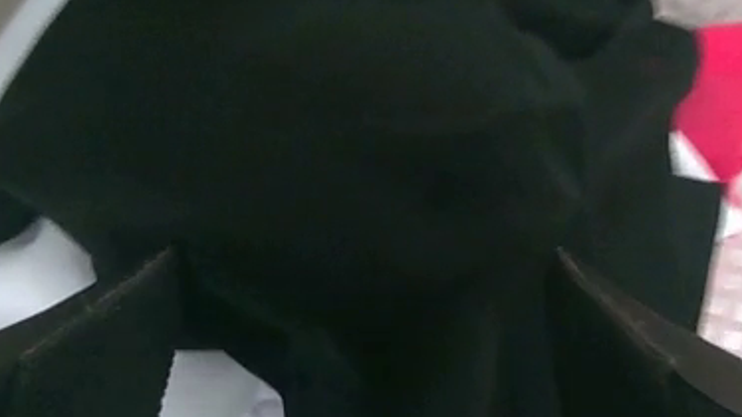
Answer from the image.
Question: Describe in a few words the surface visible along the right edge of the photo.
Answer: pink, red and white patterned surface

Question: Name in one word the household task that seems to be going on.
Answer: laundry

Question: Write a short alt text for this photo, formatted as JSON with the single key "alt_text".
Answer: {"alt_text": "Close-up of dark fabric filling most of the view, with gripper fingers at the lower left and right"}

Question: How far off is the crumpled black cloth t-shirt at pixel (352,48) from the hand's fingertips?
Answer: The fingertips are 49 millimetres from the crumpled black cloth t-shirt at pixel (352,48).

